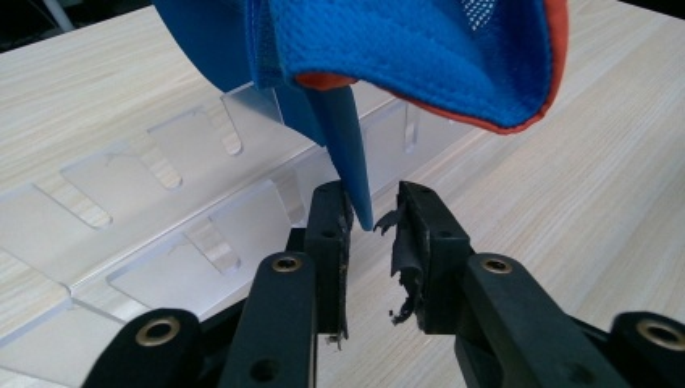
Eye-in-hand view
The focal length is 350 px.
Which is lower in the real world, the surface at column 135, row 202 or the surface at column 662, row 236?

the surface at column 662, row 236

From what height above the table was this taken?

17.5 cm

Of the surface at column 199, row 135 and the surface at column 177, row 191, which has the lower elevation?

the surface at column 177, row 191

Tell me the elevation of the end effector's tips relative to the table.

8.1 cm

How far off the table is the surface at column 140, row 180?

4.5 cm

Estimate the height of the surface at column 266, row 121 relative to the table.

4.1 cm

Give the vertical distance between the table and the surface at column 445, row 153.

0.0 cm

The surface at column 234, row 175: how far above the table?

1.6 cm

